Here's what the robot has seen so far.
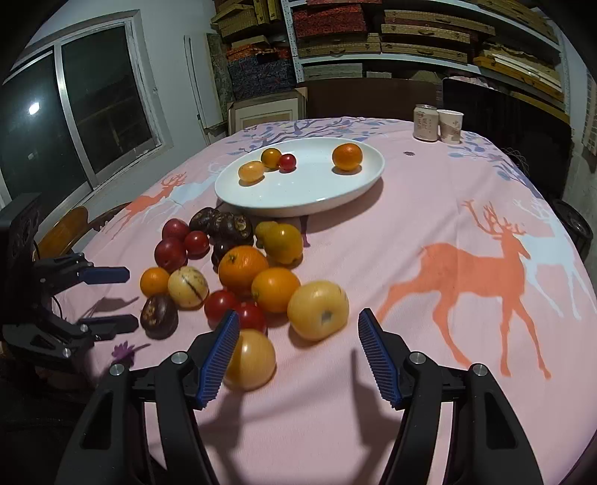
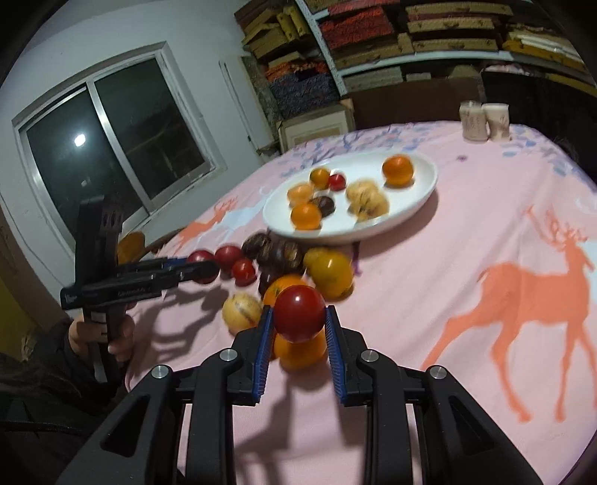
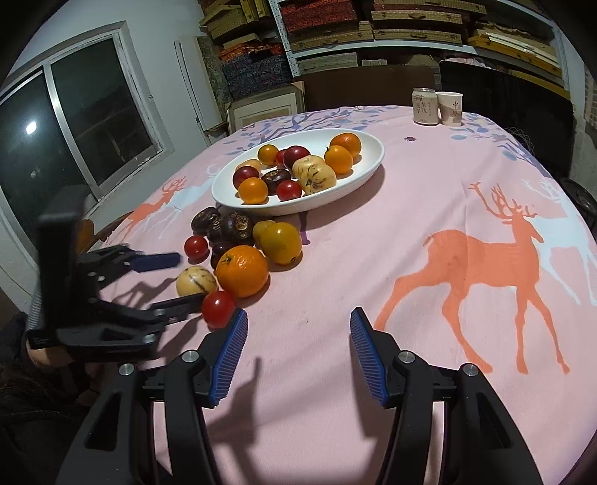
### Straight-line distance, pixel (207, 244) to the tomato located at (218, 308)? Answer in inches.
4.5 inches

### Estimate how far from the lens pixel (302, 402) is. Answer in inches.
4.7 inches

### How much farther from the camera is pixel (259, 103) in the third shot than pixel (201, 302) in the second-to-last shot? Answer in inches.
42.7 inches

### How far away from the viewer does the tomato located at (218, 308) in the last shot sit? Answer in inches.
6.5 inches

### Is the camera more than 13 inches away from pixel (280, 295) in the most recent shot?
nope

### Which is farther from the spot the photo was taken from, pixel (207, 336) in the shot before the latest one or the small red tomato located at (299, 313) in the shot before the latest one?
pixel (207, 336) in the shot before the latest one

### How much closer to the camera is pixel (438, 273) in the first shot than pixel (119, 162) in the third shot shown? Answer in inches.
33.3 inches

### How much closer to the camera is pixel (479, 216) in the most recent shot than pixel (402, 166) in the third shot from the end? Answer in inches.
6.6 inches

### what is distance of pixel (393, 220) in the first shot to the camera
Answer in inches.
9.7 inches

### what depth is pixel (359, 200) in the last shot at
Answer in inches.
10.3 inches

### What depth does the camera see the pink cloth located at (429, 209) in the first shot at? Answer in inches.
9.9 inches

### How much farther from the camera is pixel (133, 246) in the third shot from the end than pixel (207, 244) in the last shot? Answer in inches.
1.6 inches

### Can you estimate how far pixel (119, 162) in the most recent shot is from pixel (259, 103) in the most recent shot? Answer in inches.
40.5 inches

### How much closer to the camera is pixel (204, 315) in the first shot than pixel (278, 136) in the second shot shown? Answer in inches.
59.4 inches

